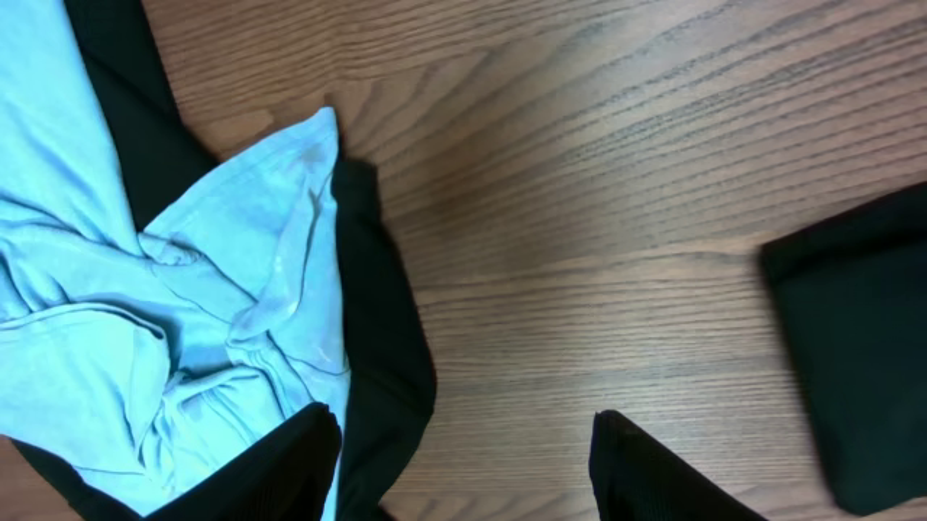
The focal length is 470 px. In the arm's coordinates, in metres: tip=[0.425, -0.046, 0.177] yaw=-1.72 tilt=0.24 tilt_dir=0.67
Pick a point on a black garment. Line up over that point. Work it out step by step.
Black garment: pixel (845, 269)
Where the gripper would land: (520, 229)
Offset right in the picture ≈ 0.169 m
Offset up in the picture ≈ -0.012 m
Picture right, in the arm's axes = (cos(yaw), sin(yaw)) = (cos(-1.72), sin(-1.72)) = (-0.149, -0.989)
Picture up, in the arm's axes = (-sin(yaw), cos(yaw)) = (0.989, -0.149)
Move = offset right × picture right + offset up × picture up = 0.169 × (-0.149, -0.989) + (-0.012) × (0.989, -0.149) = (-0.037, -0.165) m
Target = tip + move = (0.425, -0.046) + (-0.037, -0.165) = (0.388, -0.211) m
Distance to move = √((-0.037)² + (-0.165)²) = 0.169 m
Already lined up (within 0.02 m)? 0.169 ≥ 0.02, so no
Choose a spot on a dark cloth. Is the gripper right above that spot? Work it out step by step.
Dark cloth: pixel (165, 159)
Where the gripper would land: (520, 229)
Offset right in the picture ≈ -0.209 m
Offset up in the picture ≈ 0.036 m
Picture right, in the arm's axes = (cos(yaw), sin(yaw)) = (cos(-1.72), sin(-1.72)) = (-0.149, -0.989)
Picture up, in the arm's axes = (-sin(yaw), cos(yaw)) = (0.989, -0.149)
Move = offset right × picture right + offset up × picture up = -0.209 × (-0.149, -0.989) + 0.036 × (0.989, -0.149) = (0.067, 0.201) m
Target = tip + move = (0.425, -0.046) + (0.067, 0.201) = (0.492, 0.155) m
Distance to move = √(0.067² + 0.201²) = 0.212 m
Lined up (within 0.02 m)? 0.212 ≥ 0.02, so no
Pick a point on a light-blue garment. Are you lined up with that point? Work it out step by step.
Light-blue garment: pixel (171, 348)
Where the gripper would land: (520, 229)
Offset right in the picture ≈ -0.229 m
Offset up in the picture ≈ -0.088 m
Picture right, in the arm's axes = (cos(yaw), sin(yaw)) = (cos(-1.72), sin(-1.72)) = (-0.149, -0.989)
Picture up, in the arm's axes = (-sin(yaw), cos(yaw)) = (0.989, -0.149)
Move = offset right × picture right + offset up × picture up = -0.229 × (-0.149, -0.989) + (-0.088) × (0.989, -0.149) = (-0.053, 0.240) m
Target = tip + move = (0.425, -0.046) + (-0.053, 0.240) = (0.372, 0.194) m
Distance to move = √((-0.053)² + 0.240²) = 0.246 m
Lined up (within 0.02 m)? 0.246 ≥ 0.02, so no
